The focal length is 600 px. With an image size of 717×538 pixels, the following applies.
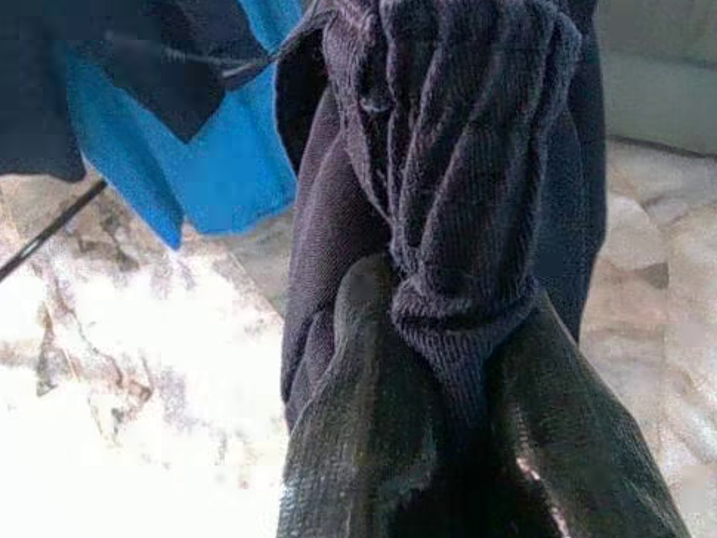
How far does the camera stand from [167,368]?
924 mm

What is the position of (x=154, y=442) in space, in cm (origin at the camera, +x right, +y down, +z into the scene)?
(-28.4, 24.2, 85.2)

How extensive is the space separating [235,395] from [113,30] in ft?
1.65

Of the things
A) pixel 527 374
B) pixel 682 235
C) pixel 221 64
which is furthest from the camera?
pixel 682 235

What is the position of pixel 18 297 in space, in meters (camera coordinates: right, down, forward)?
(-0.595, 0.050, 1.079)

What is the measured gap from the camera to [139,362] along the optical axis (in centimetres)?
94.2

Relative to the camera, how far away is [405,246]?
0.211 ft

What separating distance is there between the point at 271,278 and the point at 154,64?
1.310ft

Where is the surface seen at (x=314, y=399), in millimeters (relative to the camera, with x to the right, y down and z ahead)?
(-5, 14, 64)

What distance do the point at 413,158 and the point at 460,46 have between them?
0.01 metres

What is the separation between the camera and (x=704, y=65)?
2.708 ft

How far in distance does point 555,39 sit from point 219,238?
1053 mm

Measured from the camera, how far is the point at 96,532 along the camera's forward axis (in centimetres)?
78.9

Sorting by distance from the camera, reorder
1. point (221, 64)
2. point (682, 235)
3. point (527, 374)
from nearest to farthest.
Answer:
1. point (527, 374)
2. point (221, 64)
3. point (682, 235)

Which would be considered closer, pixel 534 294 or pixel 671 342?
pixel 534 294

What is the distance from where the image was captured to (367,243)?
0.335ft

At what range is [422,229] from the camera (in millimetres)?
62

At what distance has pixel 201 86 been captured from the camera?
2.432ft

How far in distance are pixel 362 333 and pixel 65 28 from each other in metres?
0.72

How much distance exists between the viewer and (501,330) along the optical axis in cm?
6.3

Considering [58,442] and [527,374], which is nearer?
[527,374]

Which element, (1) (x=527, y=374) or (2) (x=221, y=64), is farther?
(2) (x=221, y=64)

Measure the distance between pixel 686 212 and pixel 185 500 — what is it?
0.87m
